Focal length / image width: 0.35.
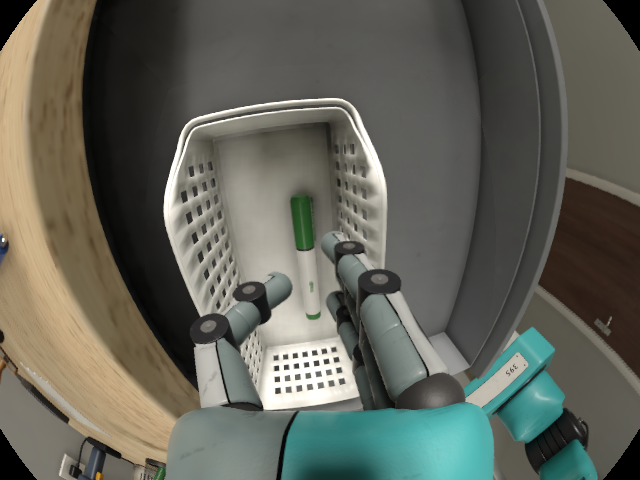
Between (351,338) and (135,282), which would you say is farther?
(135,282)

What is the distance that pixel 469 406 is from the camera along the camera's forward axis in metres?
0.026

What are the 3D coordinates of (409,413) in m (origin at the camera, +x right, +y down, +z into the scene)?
(0.016, 0.031, 0.029)

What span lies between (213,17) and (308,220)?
22.1cm

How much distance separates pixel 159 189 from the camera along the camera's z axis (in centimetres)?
17.3

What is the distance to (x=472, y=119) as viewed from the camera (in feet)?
0.623

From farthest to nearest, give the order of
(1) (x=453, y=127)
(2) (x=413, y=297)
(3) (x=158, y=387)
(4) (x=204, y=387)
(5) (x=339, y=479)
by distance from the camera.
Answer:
1. (2) (x=413, y=297)
2. (1) (x=453, y=127)
3. (3) (x=158, y=387)
4. (4) (x=204, y=387)
5. (5) (x=339, y=479)

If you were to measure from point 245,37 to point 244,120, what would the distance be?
98mm

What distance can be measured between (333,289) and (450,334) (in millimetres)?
238

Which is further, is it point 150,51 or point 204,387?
point 150,51

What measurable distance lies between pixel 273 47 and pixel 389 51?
0.108 m

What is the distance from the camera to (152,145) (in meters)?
0.155

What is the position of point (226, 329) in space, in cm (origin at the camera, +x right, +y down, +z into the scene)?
(-3.6, 3.5, 7.7)

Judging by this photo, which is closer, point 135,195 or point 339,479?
point 339,479

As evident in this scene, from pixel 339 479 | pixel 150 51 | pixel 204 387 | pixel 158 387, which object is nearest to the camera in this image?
pixel 339 479

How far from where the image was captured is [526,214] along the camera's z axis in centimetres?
15.8

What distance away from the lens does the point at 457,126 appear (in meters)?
0.192

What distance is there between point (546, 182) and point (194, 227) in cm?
30.1

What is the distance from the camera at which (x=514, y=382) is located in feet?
0.754

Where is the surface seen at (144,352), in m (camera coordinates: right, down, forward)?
(-0.096, 0.062, 0.085)

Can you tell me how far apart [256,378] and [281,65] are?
31.1 cm

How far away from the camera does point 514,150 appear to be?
15.6cm

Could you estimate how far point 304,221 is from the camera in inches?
7.41
